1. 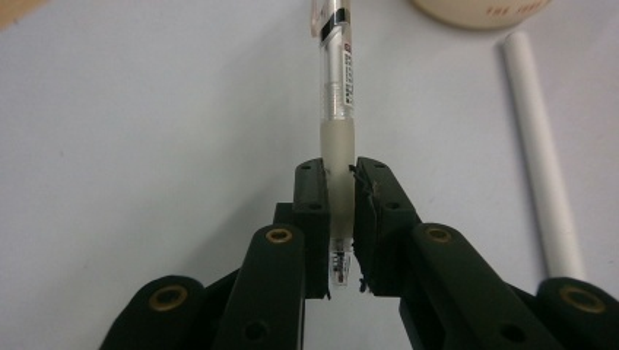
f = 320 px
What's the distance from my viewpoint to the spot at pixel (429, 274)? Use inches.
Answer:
Somewhere near 2.4 inches.
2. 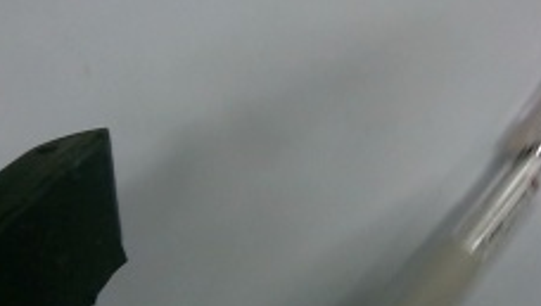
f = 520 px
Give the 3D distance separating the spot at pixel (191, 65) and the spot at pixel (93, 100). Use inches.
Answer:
1.3 inches or so.
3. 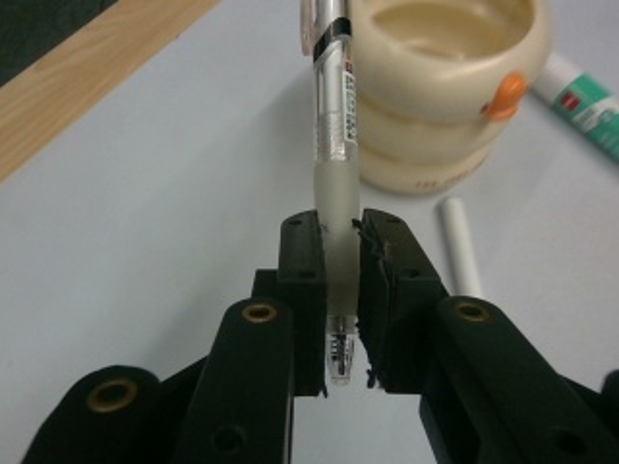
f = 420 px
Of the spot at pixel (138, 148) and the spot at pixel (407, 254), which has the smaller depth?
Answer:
The spot at pixel (407, 254) is closer to the camera.
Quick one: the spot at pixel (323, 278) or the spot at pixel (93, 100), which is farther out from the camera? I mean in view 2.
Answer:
That's the spot at pixel (93, 100).
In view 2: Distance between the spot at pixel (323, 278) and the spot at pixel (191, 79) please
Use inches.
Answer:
Somewhere around 3.0 inches.
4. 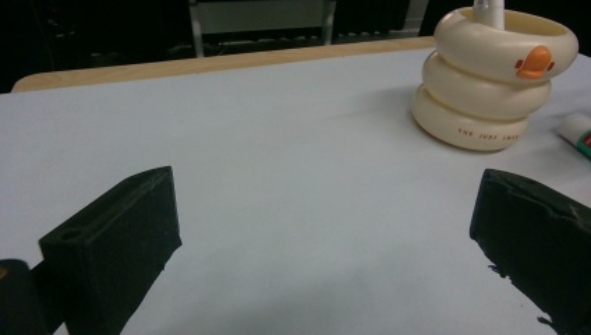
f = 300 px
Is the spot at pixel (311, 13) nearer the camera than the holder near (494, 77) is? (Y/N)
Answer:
N
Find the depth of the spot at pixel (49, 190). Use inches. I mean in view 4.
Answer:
I'd estimate 8.1 inches.
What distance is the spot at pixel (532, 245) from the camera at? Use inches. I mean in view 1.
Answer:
6.0 inches or so.
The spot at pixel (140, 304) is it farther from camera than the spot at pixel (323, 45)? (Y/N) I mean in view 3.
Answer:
Y
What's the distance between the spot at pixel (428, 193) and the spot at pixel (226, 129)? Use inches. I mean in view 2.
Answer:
2.5 inches or so.
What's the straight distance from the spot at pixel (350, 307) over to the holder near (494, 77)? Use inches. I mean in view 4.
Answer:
Close to 7.7 inches.
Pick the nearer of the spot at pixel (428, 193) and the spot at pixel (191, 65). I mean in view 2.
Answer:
Should be the spot at pixel (428, 193).
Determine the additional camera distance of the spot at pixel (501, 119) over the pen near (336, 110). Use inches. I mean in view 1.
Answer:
Depth difference is 3.4 inches.
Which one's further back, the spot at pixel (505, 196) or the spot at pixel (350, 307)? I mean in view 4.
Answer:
The spot at pixel (350, 307) is deeper.
